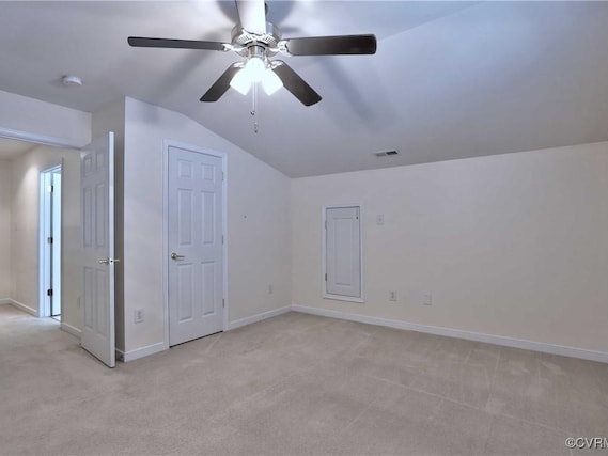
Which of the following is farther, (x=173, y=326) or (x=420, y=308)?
(x=420, y=308)

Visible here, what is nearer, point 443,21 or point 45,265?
point 443,21

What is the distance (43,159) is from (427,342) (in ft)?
17.7

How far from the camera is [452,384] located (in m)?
2.53

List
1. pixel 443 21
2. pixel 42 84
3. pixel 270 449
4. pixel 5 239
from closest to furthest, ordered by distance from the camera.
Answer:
1. pixel 270 449
2. pixel 443 21
3. pixel 42 84
4. pixel 5 239

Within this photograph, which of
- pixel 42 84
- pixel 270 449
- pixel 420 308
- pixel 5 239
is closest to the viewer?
pixel 270 449

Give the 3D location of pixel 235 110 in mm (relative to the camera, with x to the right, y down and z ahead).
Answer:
(-698, -1192, 3288)

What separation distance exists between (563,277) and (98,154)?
4.49 meters

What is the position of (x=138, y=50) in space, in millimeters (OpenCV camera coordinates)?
(-1188, -1270, 2292)

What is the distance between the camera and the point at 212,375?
104 inches

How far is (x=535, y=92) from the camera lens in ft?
8.44

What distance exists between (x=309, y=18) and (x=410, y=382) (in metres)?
2.67

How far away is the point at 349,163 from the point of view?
416 cm

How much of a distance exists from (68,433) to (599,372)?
12.9ft

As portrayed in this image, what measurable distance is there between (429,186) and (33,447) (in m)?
3.97

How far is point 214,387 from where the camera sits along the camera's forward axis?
2433mm

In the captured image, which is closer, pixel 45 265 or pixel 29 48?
pixel 29 48

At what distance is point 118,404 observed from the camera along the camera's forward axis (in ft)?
7.09

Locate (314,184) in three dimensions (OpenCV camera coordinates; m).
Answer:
(0.15, -0.63, 4.74)

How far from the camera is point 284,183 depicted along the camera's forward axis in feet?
16.0

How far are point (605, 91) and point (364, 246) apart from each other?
261 cm

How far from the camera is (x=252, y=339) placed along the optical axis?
3.57 meters

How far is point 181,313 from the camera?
3386mm
